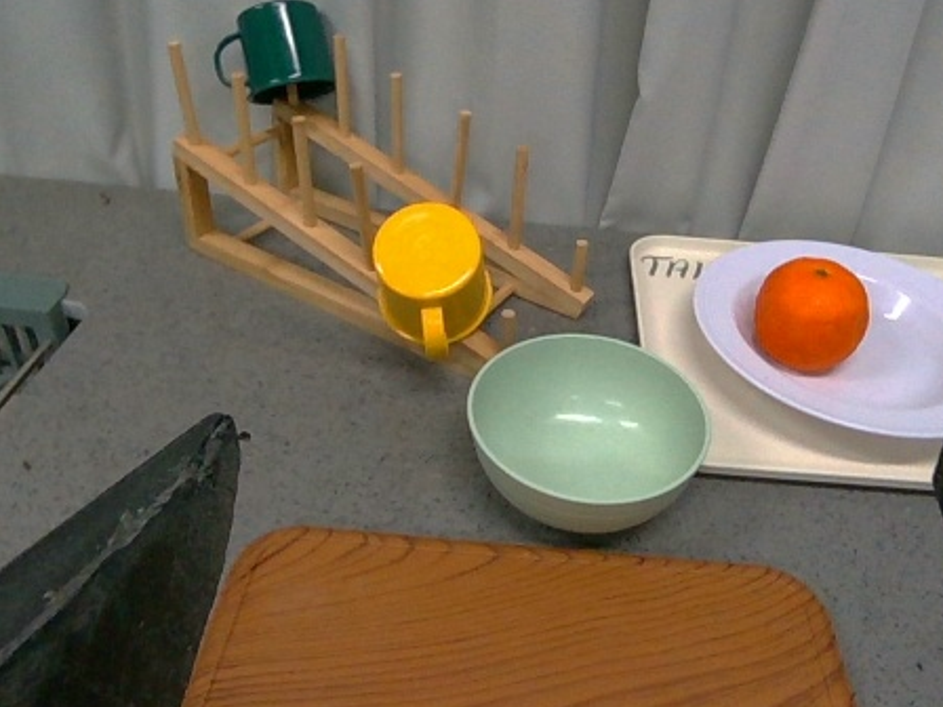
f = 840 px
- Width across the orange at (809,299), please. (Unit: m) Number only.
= 0.074
